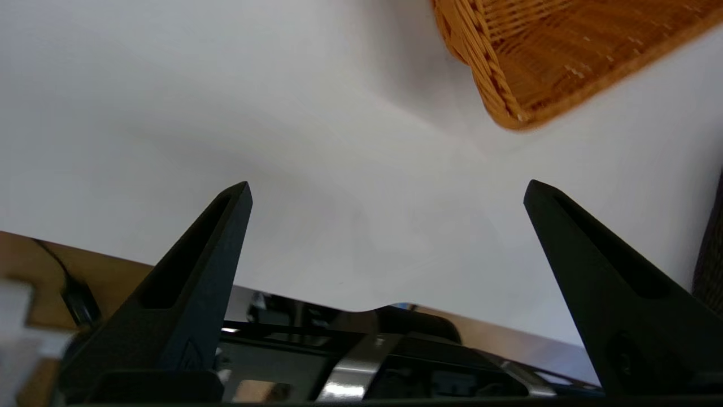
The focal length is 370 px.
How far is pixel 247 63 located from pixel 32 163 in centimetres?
14.8

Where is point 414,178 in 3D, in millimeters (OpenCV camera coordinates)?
(42, -26, 319)

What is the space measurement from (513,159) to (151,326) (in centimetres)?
33.5

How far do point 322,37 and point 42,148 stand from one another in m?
0.193

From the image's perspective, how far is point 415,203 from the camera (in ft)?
1.076

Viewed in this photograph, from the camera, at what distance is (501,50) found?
295mm

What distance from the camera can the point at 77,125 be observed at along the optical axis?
228 mm

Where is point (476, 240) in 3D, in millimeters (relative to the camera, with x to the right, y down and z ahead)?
(110, 32, 366)

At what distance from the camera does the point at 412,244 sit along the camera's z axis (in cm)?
34.4

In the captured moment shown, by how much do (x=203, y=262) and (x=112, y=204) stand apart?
218 millimetres

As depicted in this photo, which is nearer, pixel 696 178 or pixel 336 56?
pixel 336 56

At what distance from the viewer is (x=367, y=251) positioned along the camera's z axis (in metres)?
0.332

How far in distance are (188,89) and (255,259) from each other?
0.137 meters

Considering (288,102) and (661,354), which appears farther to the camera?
(288,102)

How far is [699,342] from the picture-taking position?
6.5 cm

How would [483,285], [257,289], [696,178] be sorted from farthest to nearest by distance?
[696,178]
[483,285]
[257,289]

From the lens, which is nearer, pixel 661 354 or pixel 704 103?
pixel 661 354

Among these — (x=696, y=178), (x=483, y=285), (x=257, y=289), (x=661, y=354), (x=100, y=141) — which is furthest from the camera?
(x=696, y=178)

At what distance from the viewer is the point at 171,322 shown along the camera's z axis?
0.227 ft

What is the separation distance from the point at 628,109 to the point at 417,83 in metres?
0.237

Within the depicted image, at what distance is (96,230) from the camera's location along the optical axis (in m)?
0.253

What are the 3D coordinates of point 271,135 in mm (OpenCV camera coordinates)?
(-70, -54, 267)

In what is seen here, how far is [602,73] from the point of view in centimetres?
23.4
